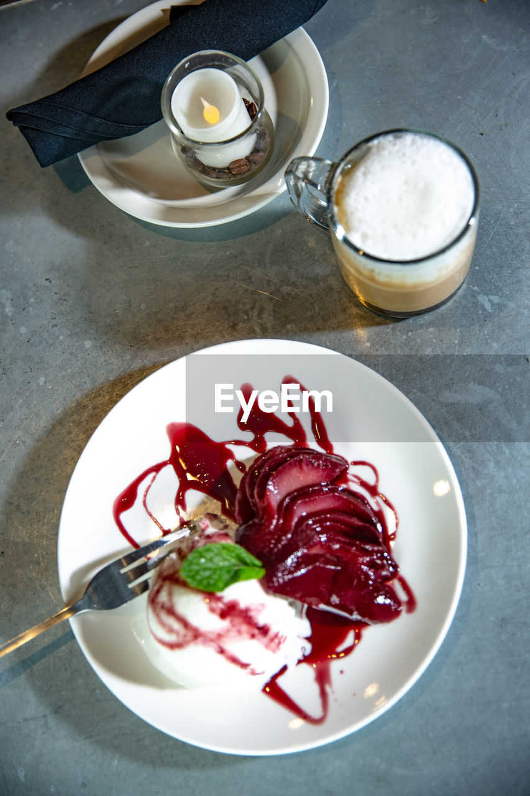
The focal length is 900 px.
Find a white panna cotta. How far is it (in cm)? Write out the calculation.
Position in the image: (220, 631)
Edges: (147, 619), (309, 647)
Size in the image = √((309 − 147)² + (647 − 619)²) = 164 px
Actual size ≈ 8.2 cm
Depth = focal length × actual size ÷ size in the image = 900 × 8.2 ÷ 164 = 45.0 cm
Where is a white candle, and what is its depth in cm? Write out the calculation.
Position in the image: (210, 122)
Edges: (192, 71), (234, 159)
Size in the image = √((234 − 192)² + (159 − 71)²) = 98 px
Actual size ≈ 5.2 cm
Depth = focal length × actual size ÷ size in the image = 900 × 5.2 ÷ 98 = 47.8 cm
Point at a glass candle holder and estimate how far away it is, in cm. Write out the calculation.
Position in the image: (217, 119)
Edges: (196, 53), (238, 184)
Size in the image = √((238 − 196)² + (184 − 53)²) = 138 px
Actual size ≈ 7.3 cm
Depth = focal length × actual size ÷ size in the image = 900 × 7.3 ÷ 138 = 47.6 cm
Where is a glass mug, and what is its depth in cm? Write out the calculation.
Position in the image: (388, 268)
Edges: (342, 157), (452, 295)
Size in the image = √((452 − 342)² + (295 − 157)²) = 176 px
Actual size ≈ 8.5 cm
Depth = focal length × actual size ÷ size in the image = 900 × 8.5 ÷ 176 = 43.5 cm
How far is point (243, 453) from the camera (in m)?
0.495
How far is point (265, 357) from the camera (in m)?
0.488
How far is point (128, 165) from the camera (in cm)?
52.3
